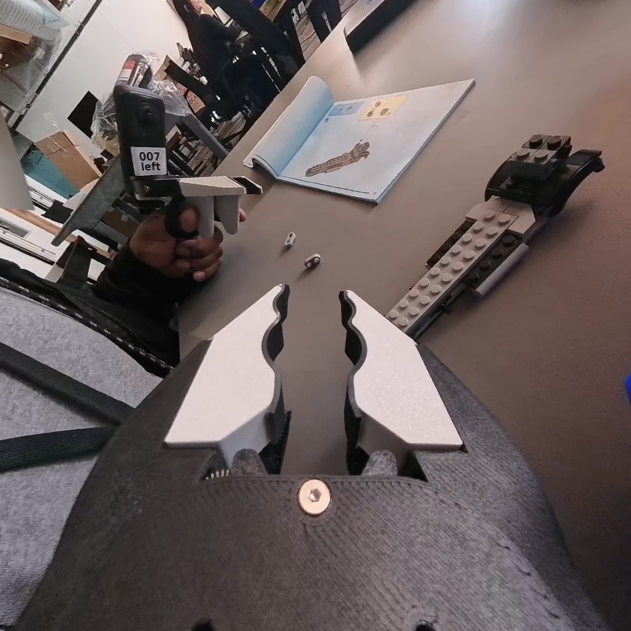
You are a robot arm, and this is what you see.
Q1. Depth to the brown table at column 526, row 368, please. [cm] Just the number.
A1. 11.7

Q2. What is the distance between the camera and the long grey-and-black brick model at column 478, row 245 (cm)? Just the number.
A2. 13.6

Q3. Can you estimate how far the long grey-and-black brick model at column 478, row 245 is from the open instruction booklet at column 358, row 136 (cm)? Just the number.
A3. 21.6

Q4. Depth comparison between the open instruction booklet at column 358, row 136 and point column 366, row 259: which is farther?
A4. open instruction booklet at column 358, row 136

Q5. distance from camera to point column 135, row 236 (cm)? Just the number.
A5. 30.8

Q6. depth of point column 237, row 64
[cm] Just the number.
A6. 281.3

